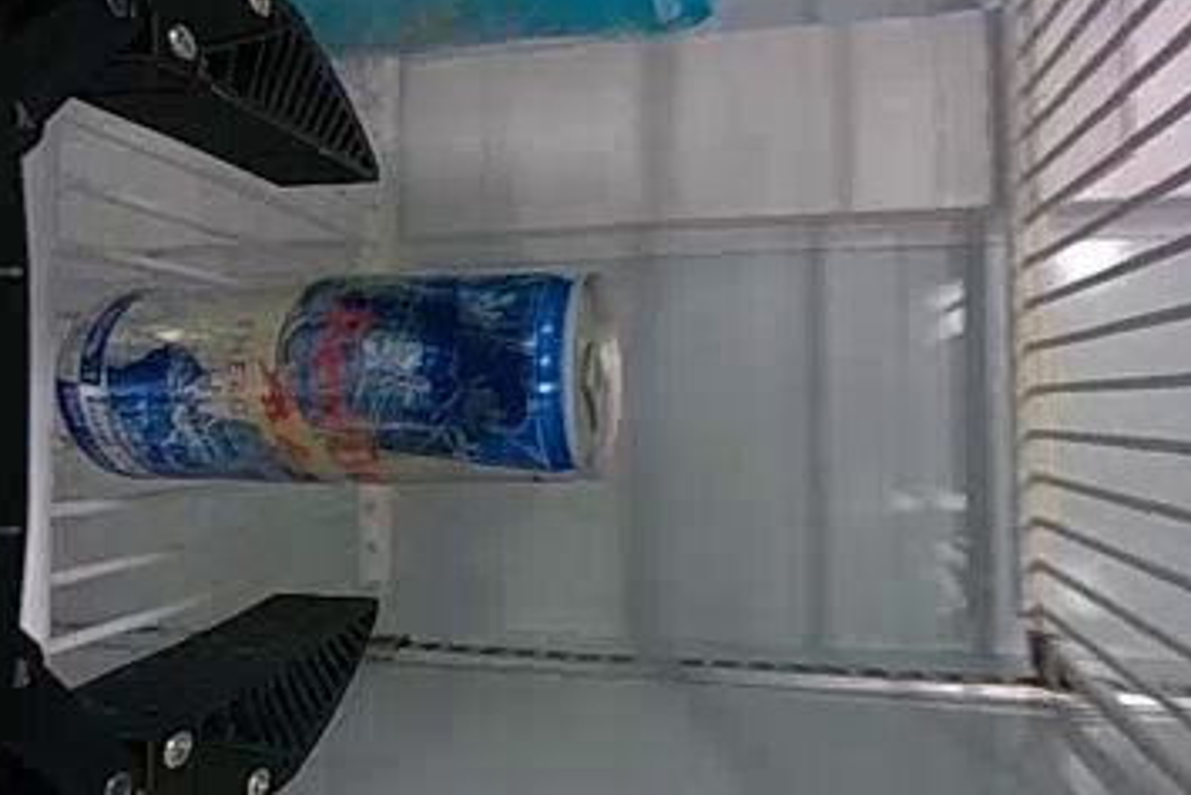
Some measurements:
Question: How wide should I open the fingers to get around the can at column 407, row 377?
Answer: 4.8 cm

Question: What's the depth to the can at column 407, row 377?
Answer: 15.9 cm

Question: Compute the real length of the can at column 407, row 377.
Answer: 13.7 cm

